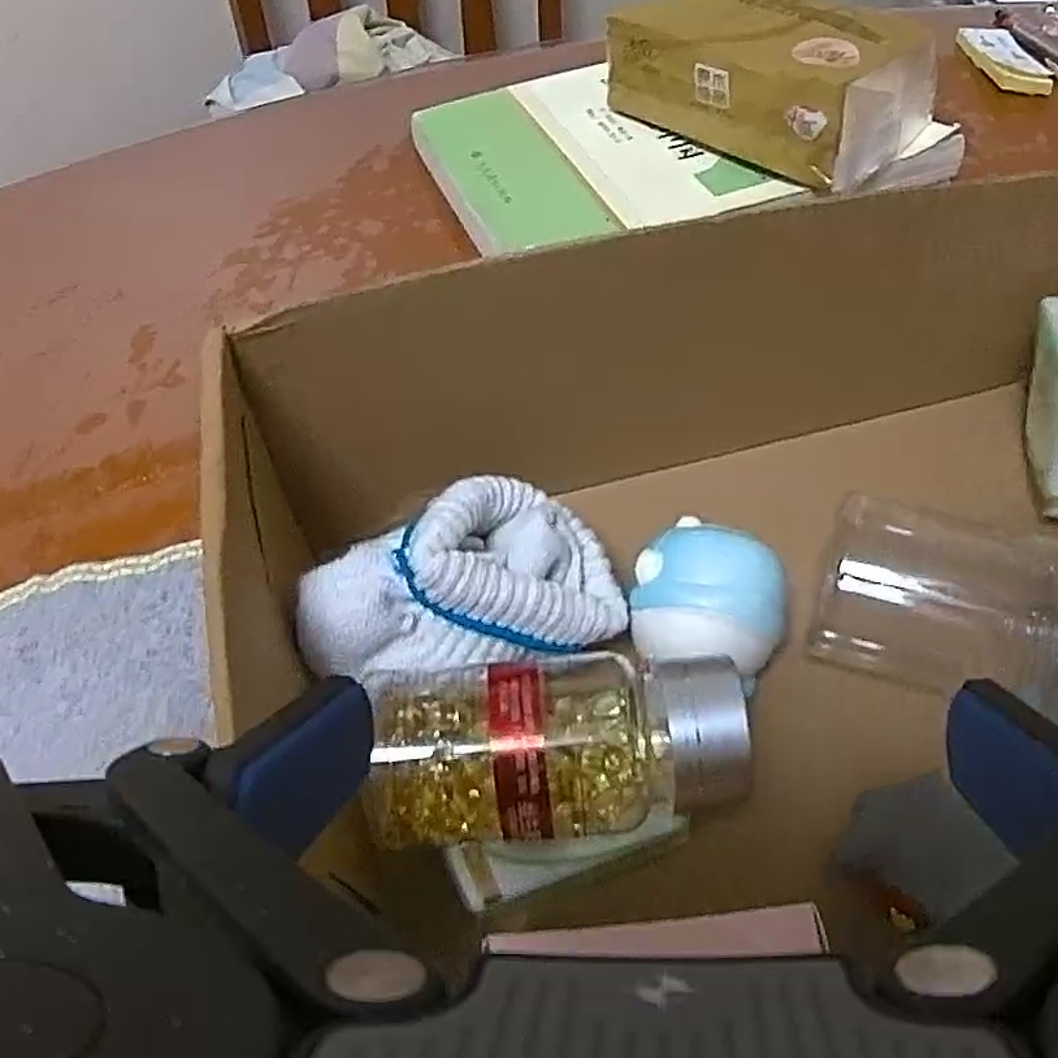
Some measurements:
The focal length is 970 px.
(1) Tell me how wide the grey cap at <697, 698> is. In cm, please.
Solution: A gripper closing on the grey cap at <697, 698> needs an opening of about 1.9 centimetres.
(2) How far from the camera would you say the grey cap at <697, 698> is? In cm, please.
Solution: The grey cap at <697, 698> appears at a camera distance of 22.4 centimetres.
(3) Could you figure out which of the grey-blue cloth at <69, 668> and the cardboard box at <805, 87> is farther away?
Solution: Of the grey-blue cloth at <69, 668> and the cardboard box at <805, 87>, the more distant from the viewpoint is the cardboard box.
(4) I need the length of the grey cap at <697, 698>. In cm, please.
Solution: Physically, the grey cap at <697, 698> is about 3.6 centimetres in length.
